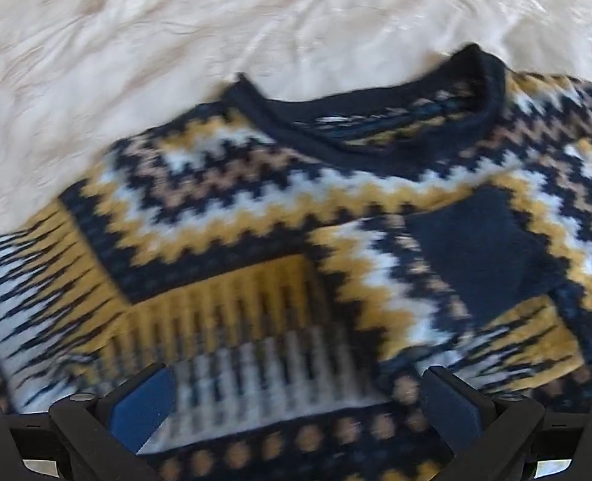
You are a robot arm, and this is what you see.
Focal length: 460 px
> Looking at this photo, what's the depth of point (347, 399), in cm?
21 centimetres.
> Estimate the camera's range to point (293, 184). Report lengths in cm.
28 centimetres.
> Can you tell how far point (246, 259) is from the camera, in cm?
26 centimetres.
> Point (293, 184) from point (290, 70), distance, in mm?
125 millimetres.
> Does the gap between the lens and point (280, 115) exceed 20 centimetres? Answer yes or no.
Yes.
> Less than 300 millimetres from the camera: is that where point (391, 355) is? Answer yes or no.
Yes.
